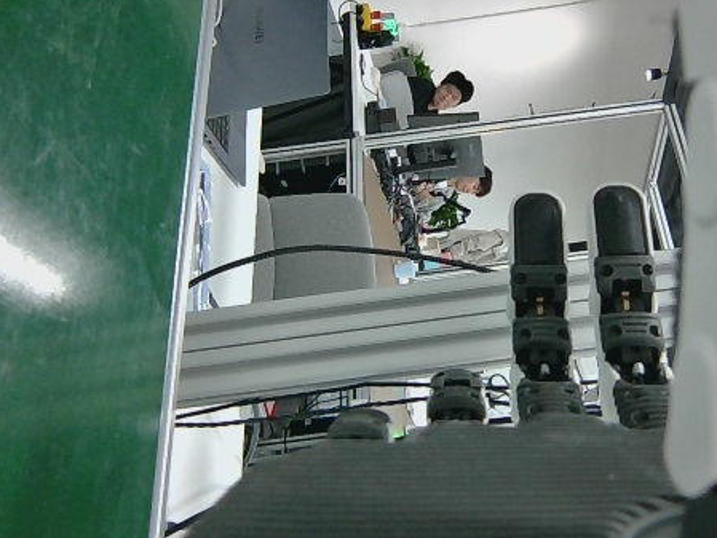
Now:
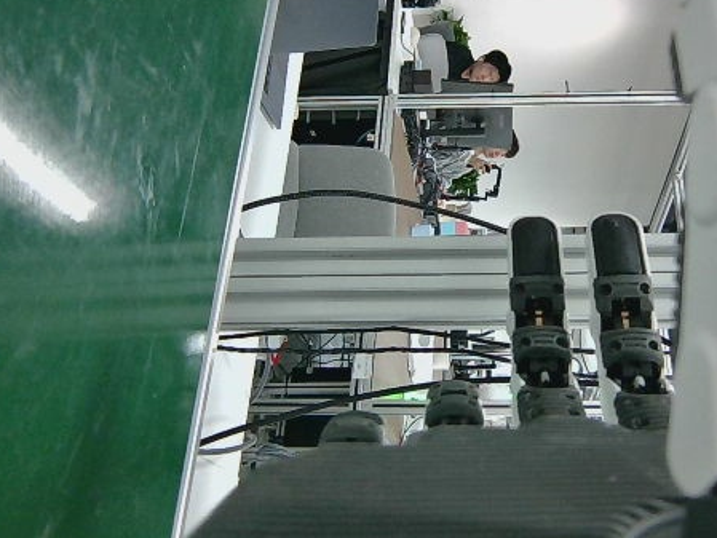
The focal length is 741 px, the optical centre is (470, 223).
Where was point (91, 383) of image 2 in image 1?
[34, 493]
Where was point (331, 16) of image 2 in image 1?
[283, 69]
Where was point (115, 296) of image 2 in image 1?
[53, 396]
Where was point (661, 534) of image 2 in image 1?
on the gripper
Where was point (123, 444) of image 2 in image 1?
out of view
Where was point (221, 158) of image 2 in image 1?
[163, 234]
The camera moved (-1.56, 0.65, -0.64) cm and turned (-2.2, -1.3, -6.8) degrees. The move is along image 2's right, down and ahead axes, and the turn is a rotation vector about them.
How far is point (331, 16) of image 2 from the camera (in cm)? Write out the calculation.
In image 1: (283, 69)
Lens distortion: small
With the camera's turn undone = (283, 69) rotated by (2.2, 1.3, 6.8) degrees = (320, 20)
Shift in x = 320 − 331 = -11 px
Pixels from centre = 320 − 470 = -150 px
Depth = (focal length × move right − pixels from centre × move ahead) / shift = (741 × (-1.56) − (-150) × (-0.64)) / (-11) = (-1155.96 − 96) / (-11) = -1251.96 / (-11) = 113.8 cm
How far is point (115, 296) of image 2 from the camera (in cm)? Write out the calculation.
In image 1: (53, 396)
Lens distortion: small
With the camera's turn undone = (53, 396) rotated by (2.2, 1.3, 6.8) degrees = (62, 316)
Shift in x = 62 − 115 = -53 px
Pixels from centre = 62 − 470 = -408 px
Depth = (focal length × move right − pixels from centre × move ahead) / shift = (741 × (-1.56) − (-408) × (-0.64)) / (-53) = (-1155.96 − 261.12) / (-53) = -1417.08 / (-53) = 26.7 cm
